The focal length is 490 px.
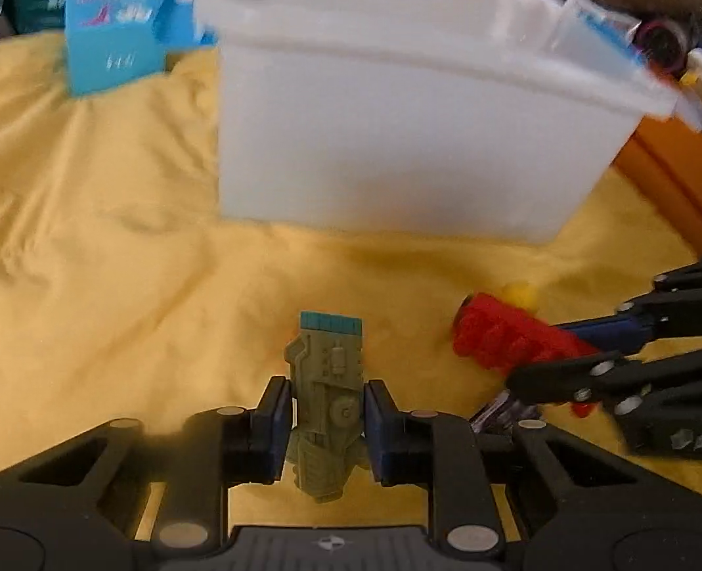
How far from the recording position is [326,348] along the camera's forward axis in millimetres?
152

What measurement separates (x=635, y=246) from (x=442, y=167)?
0.212m

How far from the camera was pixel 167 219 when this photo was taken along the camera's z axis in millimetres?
256

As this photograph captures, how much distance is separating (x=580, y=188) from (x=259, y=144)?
208 millimetres

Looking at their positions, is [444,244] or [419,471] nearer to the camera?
[419,471]

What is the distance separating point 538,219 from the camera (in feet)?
1.033

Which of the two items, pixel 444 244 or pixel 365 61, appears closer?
pixel 365 61

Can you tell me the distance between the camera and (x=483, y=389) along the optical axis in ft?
0.814

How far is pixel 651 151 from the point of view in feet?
1.336

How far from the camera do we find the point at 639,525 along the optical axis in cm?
5.7

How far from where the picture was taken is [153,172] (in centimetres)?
27.9

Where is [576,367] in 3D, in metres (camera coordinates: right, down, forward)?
(0.088, 0.032, 0.174)

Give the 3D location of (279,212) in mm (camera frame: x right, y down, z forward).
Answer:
(-40, -41, 271)

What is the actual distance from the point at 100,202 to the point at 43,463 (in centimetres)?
22.7

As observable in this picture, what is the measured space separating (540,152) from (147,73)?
302 mm

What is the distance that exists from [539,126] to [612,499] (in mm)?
224

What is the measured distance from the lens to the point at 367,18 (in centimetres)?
18.0

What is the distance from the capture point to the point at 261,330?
0.240 m

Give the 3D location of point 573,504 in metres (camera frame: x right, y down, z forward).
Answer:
(0.035, 0.034, 0.065)

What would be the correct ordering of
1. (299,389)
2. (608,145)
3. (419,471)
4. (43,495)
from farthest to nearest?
1. (608,145)
2. (299,389)
3. (419,471)
4. (43,495)

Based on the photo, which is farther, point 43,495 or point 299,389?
point 299,389

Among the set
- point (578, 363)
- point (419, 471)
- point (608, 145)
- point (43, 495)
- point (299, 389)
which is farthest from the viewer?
point (608, 145)

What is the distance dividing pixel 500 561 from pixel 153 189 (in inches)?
10.68
